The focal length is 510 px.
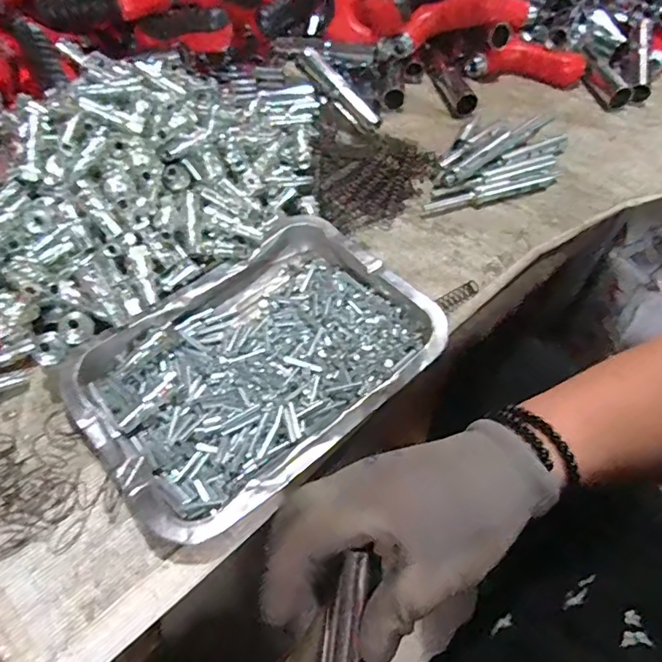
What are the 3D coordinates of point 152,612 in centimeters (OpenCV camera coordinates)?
(-10.5, 16.7, 30.1)

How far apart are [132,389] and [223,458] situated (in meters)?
0.096

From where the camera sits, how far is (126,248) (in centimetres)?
41.0

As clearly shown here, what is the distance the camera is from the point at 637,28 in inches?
26.60

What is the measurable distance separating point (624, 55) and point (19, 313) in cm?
77.0

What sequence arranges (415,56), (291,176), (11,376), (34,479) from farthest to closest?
(415,56) > (291,176) > (11,376) > (34,479)

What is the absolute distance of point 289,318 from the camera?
0.420 metres

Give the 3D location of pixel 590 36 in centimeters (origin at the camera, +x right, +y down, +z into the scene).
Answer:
(36.0, -40.8, 70.6)

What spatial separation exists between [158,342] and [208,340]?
0.042 metres

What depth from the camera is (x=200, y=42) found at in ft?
1.812

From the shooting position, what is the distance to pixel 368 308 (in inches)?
16.60

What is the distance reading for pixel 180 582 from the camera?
0.311m

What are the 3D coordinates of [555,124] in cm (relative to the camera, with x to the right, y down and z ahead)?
(26.7, -24.6, 60.6)

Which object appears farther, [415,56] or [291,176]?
[415,56]

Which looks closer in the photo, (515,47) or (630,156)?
(630,156)

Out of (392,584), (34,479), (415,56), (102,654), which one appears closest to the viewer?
(392,584)

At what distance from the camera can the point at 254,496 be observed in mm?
320

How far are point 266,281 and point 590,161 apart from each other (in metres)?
0.388

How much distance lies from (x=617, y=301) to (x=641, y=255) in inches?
3.17

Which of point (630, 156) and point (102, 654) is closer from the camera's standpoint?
point (102, 654)

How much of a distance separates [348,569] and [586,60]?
688 mm

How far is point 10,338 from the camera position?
391 mm

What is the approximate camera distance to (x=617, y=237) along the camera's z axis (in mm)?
834
